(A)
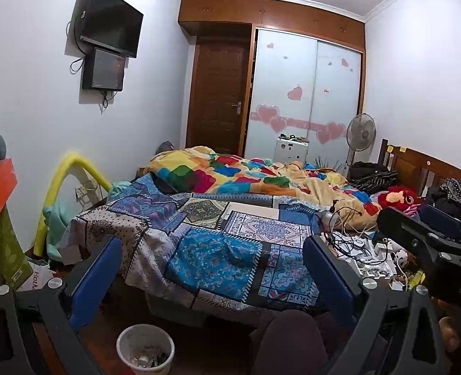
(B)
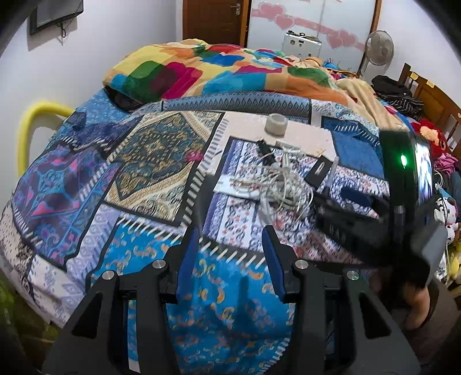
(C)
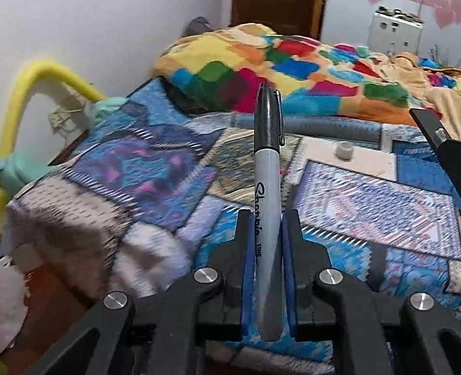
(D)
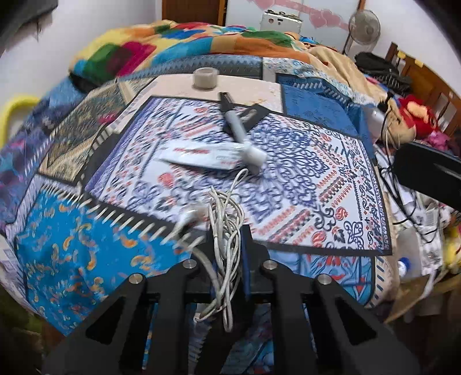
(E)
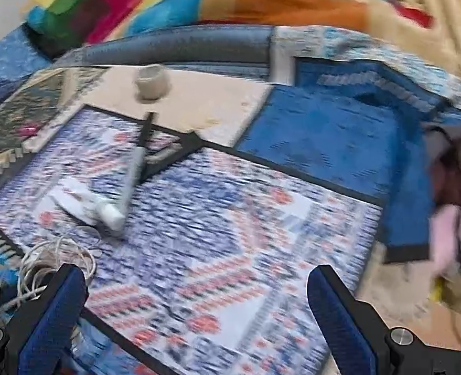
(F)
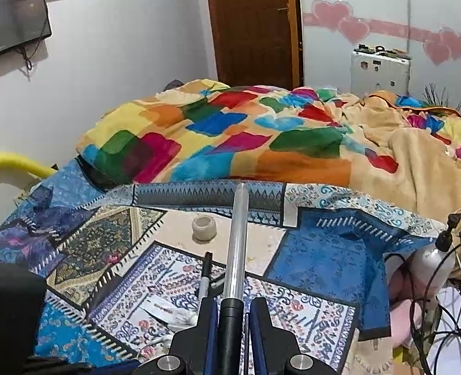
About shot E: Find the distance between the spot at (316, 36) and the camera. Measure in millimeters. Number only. 337
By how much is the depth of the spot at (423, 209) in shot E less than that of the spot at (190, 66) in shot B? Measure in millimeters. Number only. 246
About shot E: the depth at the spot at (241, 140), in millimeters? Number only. 271
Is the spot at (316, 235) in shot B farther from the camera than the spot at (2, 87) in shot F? no
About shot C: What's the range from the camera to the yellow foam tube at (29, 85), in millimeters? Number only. 872
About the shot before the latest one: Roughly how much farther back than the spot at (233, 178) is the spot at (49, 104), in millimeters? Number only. 106
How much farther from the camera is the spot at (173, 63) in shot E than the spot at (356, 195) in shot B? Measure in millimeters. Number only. 253
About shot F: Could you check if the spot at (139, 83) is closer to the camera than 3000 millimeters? yes
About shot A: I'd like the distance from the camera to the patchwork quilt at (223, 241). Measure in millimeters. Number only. 654
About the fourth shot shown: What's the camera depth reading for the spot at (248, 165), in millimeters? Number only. 142
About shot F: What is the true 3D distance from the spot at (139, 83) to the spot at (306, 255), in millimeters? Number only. 1848
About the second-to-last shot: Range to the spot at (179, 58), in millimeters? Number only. 430
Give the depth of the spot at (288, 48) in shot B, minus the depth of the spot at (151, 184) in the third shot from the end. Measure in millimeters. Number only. 1038
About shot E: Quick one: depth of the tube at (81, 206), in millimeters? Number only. 231
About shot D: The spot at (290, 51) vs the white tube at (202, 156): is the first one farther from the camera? yes
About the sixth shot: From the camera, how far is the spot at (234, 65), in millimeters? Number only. 2665
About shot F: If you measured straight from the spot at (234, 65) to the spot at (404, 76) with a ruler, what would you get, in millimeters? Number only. 1710
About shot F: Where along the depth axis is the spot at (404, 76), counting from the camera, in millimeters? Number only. 1342
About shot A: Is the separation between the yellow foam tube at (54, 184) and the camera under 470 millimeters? no
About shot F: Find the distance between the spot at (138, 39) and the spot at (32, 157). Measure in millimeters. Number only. 1110
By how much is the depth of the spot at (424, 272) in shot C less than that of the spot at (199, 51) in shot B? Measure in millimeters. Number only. 198
